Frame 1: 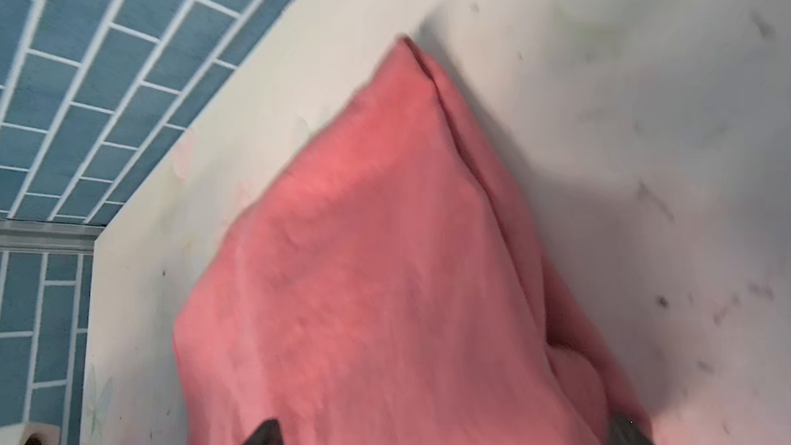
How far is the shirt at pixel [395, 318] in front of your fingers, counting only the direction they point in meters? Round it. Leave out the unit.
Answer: 0.06
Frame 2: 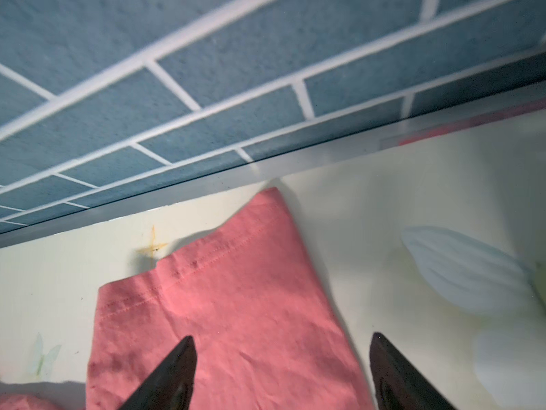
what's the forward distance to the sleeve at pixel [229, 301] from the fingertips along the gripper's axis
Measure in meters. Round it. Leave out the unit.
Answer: 0.05
